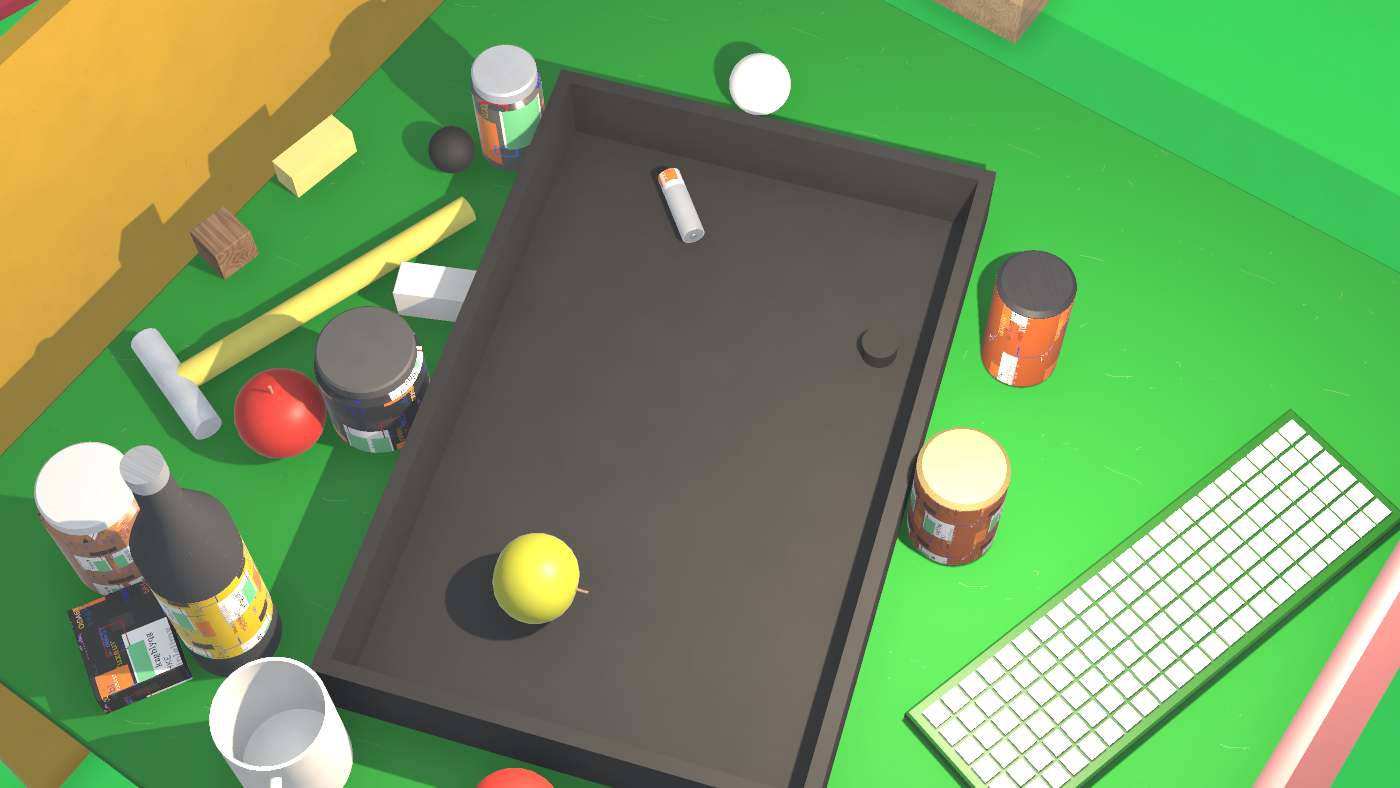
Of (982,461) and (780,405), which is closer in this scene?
(982,461)

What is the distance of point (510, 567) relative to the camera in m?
1.600

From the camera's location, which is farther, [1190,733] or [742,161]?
[742,161]

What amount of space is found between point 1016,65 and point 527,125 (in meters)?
1.188

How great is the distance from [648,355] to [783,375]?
0.119 metres

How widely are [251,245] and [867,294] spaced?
54.9 centimetres

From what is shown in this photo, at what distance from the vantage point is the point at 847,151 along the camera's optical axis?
178.8 cm

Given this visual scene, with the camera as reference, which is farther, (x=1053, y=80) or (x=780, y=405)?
(x=1053, y=80)

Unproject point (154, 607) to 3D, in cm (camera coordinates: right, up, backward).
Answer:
(-43.7, -17.1, -163.1)

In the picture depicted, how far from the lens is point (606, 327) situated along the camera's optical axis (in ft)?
5.852

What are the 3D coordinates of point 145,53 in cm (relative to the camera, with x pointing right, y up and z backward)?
(-48.0, 29.5, -176.2)

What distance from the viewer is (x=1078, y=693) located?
1.599 meters

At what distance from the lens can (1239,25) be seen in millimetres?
2847

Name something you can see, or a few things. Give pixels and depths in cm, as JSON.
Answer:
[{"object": "jar", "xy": [90, 514], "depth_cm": 156.0}]

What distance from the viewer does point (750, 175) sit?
73.24 inches

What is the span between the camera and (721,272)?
181.0cm

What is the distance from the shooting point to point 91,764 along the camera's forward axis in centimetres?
234.6

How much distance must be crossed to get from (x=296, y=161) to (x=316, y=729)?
1.750 feet
